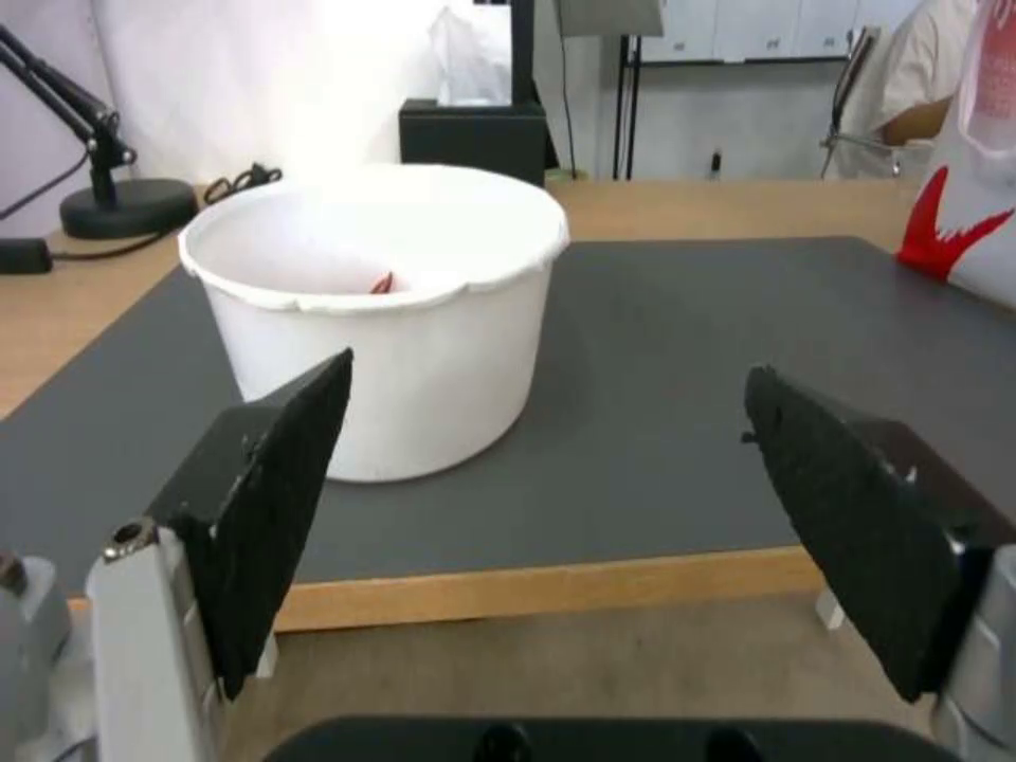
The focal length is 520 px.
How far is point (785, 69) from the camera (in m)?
3.087
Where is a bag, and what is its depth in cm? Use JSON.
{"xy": [961, 229], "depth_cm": 47.6}
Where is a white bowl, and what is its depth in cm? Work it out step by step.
Position in the image: (287, 257)
Edges: (360, 168), (417, 476)
Size in pixels = √((417 − 360)² + (476 − 168)²) = 313 px
True size ≈ 22.0 cm
Depth = focal length × true size / size in pixels = 520 × 22.0 / 313 = 36.5 cm
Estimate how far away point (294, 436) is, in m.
0.099
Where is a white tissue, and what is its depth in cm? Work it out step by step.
Position in the image: (471, 35)
Edges: (435, 52), (510, 52)
Size in pixels = 510 − 435 = 75 px
True size ≈ 10.3 cm
Depth = focal length × true size / size in pixels = 520 × 10.3 / 75 = 71.4 cm
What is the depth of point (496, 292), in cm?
25.6
